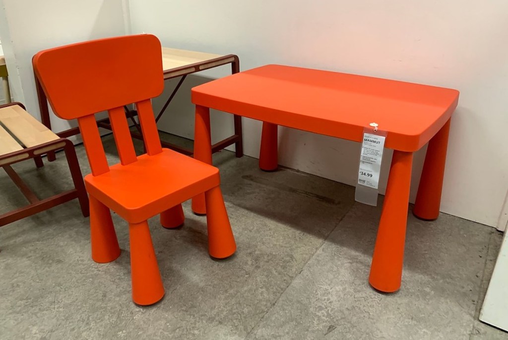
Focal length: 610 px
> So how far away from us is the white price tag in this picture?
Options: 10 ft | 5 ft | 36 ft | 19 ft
5 ft
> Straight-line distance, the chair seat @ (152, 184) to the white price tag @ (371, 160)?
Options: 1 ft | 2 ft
2 ft
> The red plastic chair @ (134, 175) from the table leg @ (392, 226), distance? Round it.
2 ft
